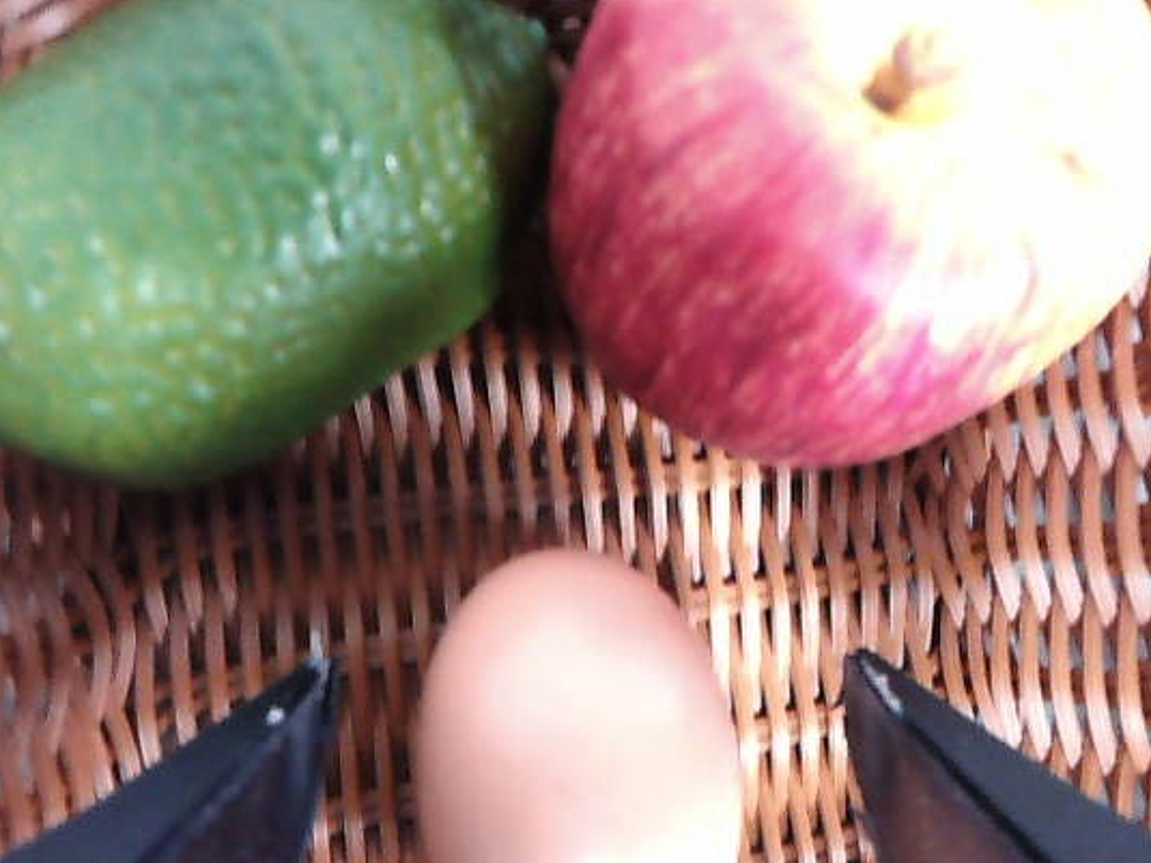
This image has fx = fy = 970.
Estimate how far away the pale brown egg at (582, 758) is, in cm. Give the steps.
Physical span ~ 4.3 cm
Edges: (416, 758), (736, 758)
Span in pixels = 736 - 416 = 320 px
Depth = focal length * physical span / span in pixels = 970 * 4.3 / 320 = 13.0 cm
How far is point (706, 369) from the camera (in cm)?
10.9
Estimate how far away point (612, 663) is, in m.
0.124
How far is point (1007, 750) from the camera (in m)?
0.098
